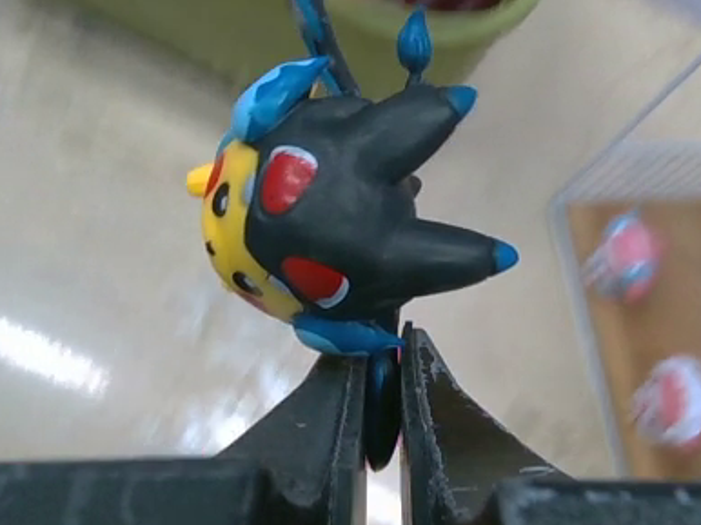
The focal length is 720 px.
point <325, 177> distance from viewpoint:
0.11m
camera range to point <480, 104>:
0.55m
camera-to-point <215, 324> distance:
0.45m
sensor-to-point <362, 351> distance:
0.12m
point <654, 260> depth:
0.45m
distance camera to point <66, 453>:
0.41m
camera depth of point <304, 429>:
0.09m
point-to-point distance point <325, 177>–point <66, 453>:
0.36m
